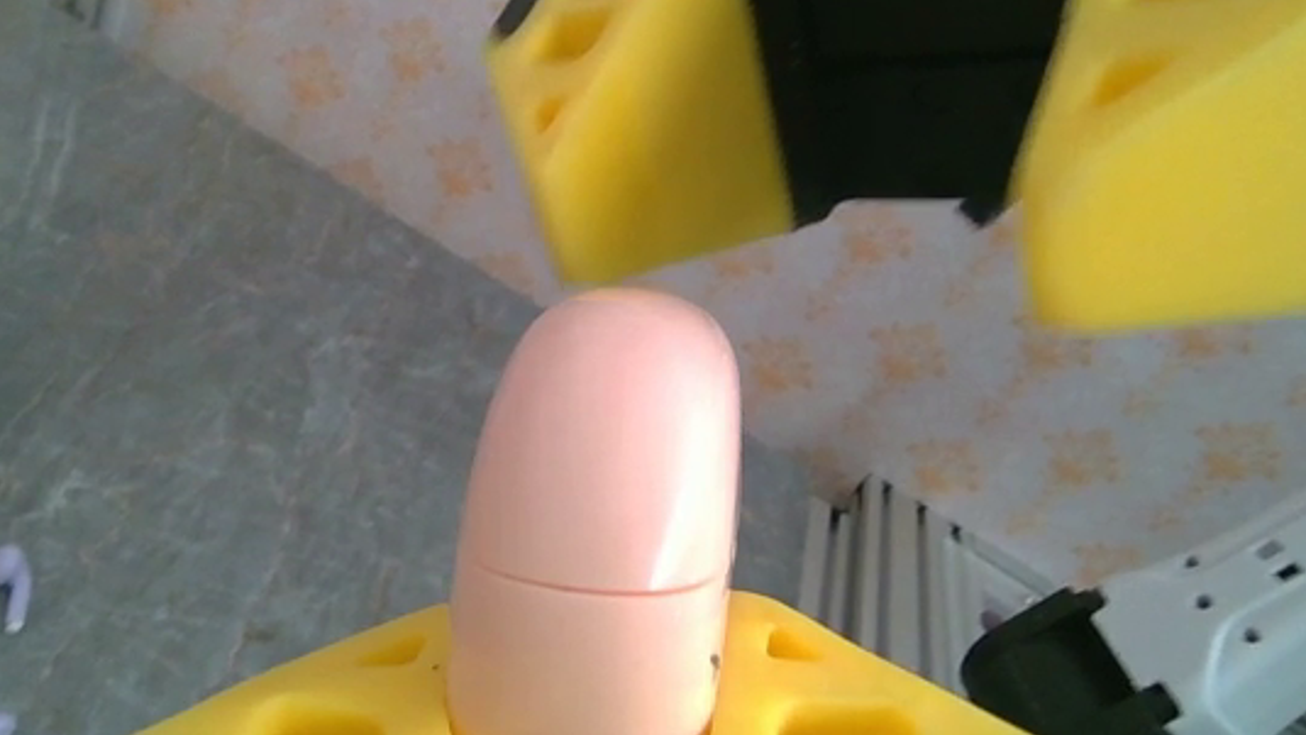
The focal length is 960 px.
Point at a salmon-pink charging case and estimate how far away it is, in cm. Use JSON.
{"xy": [596, 543], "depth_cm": 6.3}
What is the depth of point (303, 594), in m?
0.407
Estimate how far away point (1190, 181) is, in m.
0.074
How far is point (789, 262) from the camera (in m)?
0.690
